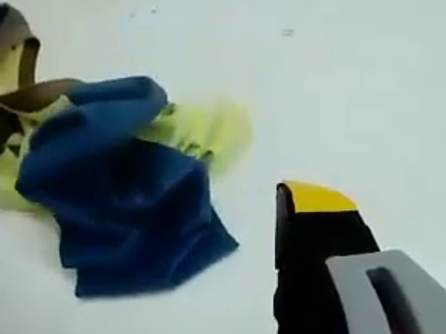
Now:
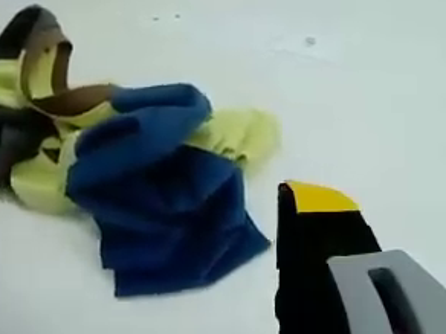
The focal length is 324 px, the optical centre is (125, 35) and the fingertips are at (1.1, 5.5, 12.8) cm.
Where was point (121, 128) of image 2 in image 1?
[71, 123]
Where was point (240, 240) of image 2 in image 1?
[206, 239]
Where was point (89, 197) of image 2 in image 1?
[44, 193]
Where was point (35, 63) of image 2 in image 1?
[2, 60]
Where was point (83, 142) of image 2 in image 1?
[36, 137]
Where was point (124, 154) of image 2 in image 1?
[75, 149]
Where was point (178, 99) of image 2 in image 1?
[133, 92]
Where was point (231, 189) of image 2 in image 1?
[194, 186]
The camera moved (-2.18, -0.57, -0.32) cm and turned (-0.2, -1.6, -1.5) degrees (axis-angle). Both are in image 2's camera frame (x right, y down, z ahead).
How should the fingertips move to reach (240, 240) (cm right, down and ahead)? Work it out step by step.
In image 1: (206, 239)
Lens distortion: too large to triangulate
Depth ≈ 16.4 cm
Right of the camera ≈ 7.2 cm
Down from the camera ≈ 12.8 cm
From the fingertips = (right, down, depth) - fingertips = (7.2, 12.8, 16.4) - (1.1, 5.5, 12.8) = (6.1, 7.3, 3.6) cm
Would closing now pinch that exact spot? no
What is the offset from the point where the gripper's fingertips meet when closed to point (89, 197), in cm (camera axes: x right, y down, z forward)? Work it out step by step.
In image 1: (44, 193)
Lens distortion: too large to triangulate
Depth ≈ 14.8 cm
Right of the camera ≈ -1.8 cm
Down from the camera ≈ 8.2 cm
From the fingertips = (right, down, depth) - fingertips = (-1.8, 8.2, 14.8) - (1.1, 5.5, 12.8) = (-2.9, 2.7, 2.0) cm
Would closing now pinch that exact spot? no
